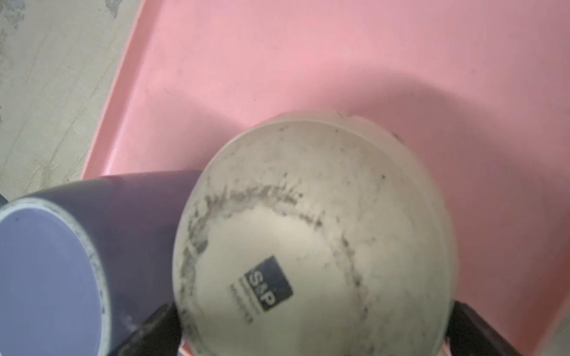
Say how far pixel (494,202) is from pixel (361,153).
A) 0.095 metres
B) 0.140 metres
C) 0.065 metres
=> A) 0.095 metres
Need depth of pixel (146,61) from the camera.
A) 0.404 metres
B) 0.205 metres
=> B) 0.205 metres
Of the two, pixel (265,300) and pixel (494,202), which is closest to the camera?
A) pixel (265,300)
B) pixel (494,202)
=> A) pixel (265,300)
